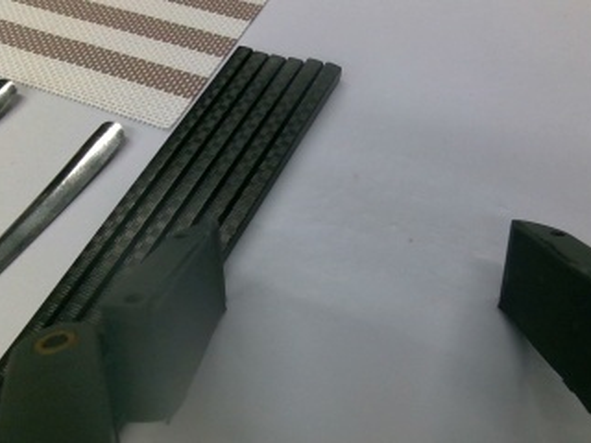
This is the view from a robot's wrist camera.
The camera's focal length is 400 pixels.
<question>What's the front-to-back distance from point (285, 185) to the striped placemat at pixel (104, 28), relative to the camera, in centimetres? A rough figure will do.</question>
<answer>By about 4 centimetres.</answer>
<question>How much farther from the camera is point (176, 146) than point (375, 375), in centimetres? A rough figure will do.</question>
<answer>It's 3 centimetres deeper.</answer>
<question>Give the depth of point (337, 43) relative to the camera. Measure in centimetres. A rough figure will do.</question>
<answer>I'd estimate 15 centimetres.</answer>
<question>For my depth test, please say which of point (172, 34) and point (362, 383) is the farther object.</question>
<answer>Point (172, 34) is deeper.</answer>
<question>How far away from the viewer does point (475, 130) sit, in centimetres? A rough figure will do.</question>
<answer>13 centimetres, roughly.</answer>
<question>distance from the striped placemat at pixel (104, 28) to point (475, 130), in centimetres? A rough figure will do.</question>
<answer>~15 centimetres</answer>
